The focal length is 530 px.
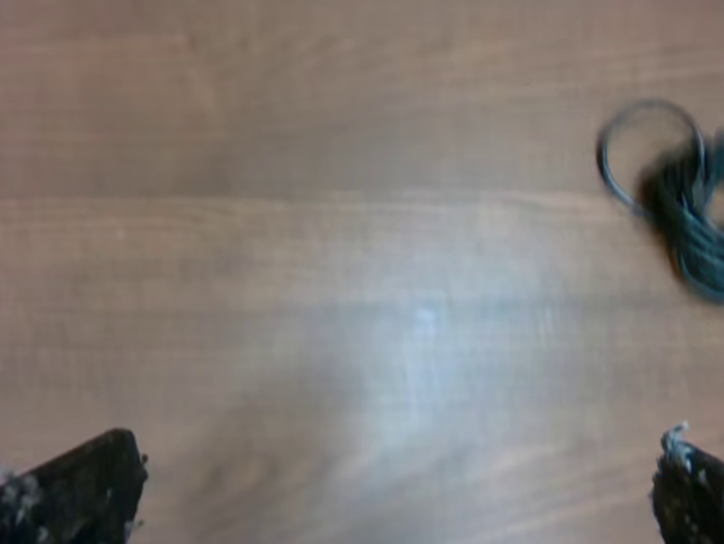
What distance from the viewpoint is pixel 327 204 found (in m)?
0.347

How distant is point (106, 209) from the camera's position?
343 mm

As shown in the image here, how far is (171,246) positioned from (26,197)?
0.312 feet

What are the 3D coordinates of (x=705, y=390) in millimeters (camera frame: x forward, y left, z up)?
(321, -222, -76)

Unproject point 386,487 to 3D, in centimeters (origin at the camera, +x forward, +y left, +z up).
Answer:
(30.4, -1.4, -12.5)

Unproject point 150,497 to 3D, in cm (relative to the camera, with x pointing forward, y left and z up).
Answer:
(30.0, 11.6, -12.5)

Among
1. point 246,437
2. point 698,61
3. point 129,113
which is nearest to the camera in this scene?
point 246,437

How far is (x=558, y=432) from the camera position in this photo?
31.3 cm

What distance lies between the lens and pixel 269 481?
30.4cm

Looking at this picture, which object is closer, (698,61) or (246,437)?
(246,437)

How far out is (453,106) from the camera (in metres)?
0.368

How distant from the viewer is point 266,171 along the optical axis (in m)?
0.352

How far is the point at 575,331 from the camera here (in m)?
0.329

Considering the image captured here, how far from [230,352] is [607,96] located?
31.7 cm

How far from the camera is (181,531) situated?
29.6 cm

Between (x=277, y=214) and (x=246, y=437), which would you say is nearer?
(x=246, y=437)

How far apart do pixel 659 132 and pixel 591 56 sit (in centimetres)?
7.7

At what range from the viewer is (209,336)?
32.4 centimetres

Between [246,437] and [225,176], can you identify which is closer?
[246,437]

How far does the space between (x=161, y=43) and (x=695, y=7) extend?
40.6 centimetres

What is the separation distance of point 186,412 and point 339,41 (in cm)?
26.8

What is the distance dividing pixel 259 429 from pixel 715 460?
26.7 centimetres

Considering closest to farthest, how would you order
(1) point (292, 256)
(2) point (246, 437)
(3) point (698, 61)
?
(2) point (246, 437) < (1) point (292, 256) < (3) point (698, 61)
